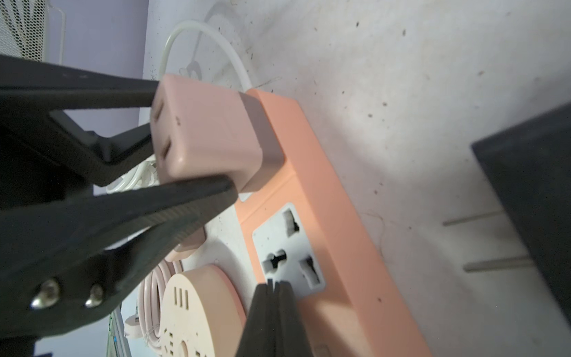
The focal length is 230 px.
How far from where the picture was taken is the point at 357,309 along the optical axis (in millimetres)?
83

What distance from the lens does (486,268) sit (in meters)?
0.082

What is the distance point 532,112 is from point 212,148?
10.2cm

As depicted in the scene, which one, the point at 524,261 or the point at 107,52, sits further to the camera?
the point at 107,52

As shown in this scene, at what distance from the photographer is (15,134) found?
0.087 m

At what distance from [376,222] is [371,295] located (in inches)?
1.14

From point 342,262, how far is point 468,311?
0.143 ft

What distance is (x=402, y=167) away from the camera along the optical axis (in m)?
0.098

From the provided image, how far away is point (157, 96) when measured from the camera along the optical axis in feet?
0.303

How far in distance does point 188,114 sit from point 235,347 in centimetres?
14.6

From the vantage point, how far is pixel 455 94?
85mm

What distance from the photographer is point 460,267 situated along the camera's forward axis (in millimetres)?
86

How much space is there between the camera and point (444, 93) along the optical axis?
87mm

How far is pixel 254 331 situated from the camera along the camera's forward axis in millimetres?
71

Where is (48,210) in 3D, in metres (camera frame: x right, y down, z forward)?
(-0.071, 0.009, 0.065)

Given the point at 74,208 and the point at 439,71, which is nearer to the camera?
the point at 74,208

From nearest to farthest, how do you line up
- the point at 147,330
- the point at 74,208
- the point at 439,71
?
1. the point at 74,208
2. the point at 439,71
3. the point at 147,330

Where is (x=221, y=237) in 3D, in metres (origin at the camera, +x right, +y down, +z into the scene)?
(-0.055, 0.047, 0.198)

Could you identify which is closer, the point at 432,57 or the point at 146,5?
the point at 432,57

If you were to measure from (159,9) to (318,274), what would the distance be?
447 mm

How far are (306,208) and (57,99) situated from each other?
0.357 feet

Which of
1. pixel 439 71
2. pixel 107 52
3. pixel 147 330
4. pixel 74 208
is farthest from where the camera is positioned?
pixel 107 52

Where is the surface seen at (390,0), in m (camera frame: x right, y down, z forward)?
(0.046, -0.073, 0.099)
